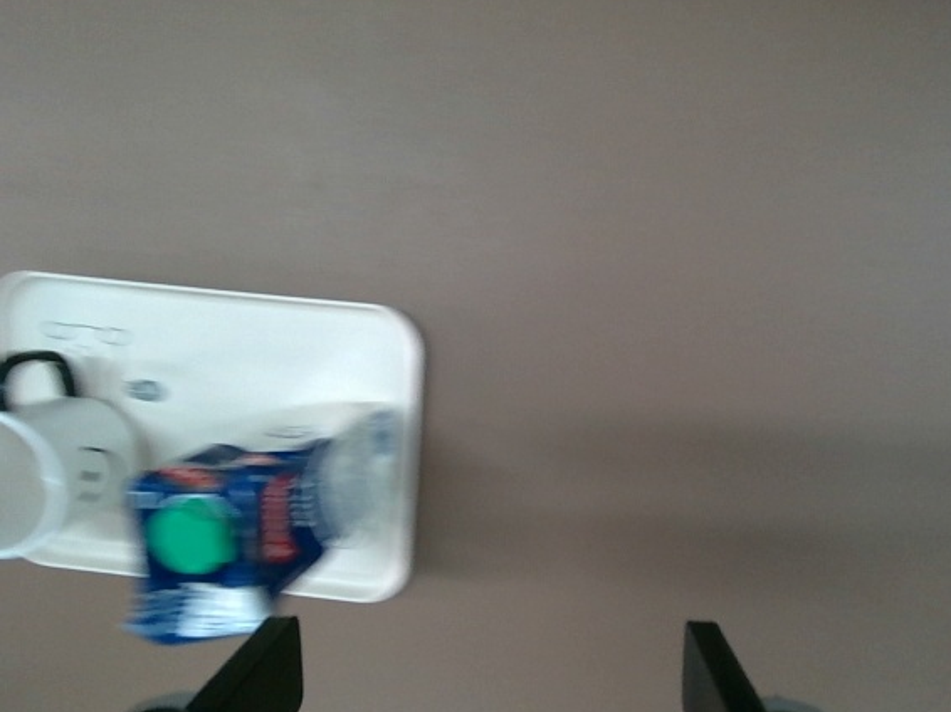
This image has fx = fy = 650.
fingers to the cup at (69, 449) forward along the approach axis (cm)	25
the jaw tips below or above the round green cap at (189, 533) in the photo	below
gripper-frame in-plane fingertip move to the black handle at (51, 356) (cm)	33 left, 6 up
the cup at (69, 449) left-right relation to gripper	left
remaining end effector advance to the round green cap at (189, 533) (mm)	110
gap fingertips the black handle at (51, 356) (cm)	44
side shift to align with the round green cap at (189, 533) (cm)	14 left
